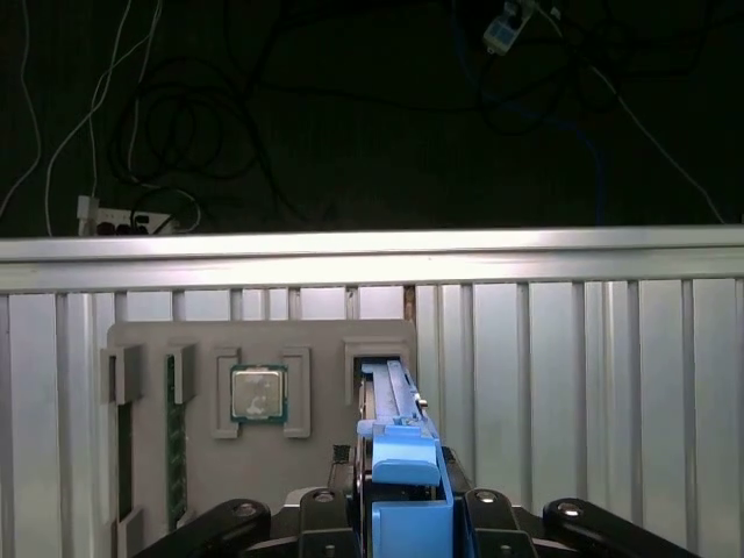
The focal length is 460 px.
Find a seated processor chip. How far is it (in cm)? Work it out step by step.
Pixel: (257, 394)
Endpoints: (230, 394), (286, 394)
Apparent size = 286 - 230 = 56 px
Physical size ≈ 3.6 cm
Depth = focal length · physical size / apparent size = 460 · 3.6 / 56 = 29.6 cm
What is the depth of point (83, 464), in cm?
31.3
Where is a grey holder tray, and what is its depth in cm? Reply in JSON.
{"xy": [315, 342], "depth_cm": 31.0}
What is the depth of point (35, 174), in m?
1.130
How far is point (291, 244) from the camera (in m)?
0.317
